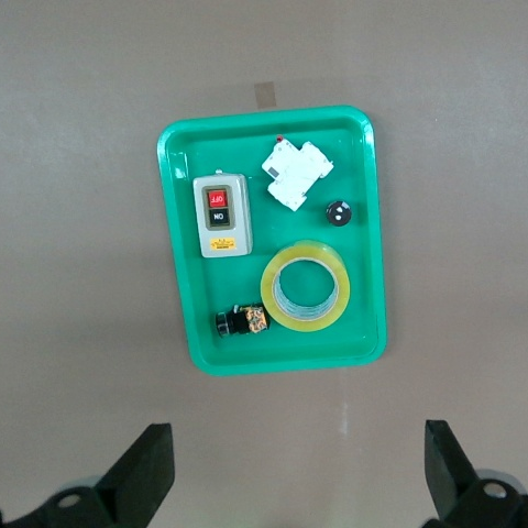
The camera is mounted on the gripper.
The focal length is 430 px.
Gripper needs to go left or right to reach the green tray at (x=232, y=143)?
left
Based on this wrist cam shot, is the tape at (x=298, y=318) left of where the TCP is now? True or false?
true
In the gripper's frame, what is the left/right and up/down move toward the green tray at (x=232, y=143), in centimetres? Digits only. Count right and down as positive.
(-11.1, -18.7)
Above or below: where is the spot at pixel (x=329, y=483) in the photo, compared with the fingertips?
below
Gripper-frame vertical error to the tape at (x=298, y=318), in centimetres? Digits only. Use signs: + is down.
3.4
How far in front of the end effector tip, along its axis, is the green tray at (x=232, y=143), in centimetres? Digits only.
39.1
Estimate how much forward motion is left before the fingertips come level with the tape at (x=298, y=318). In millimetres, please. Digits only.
377
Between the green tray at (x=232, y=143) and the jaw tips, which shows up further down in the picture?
the jaw tips
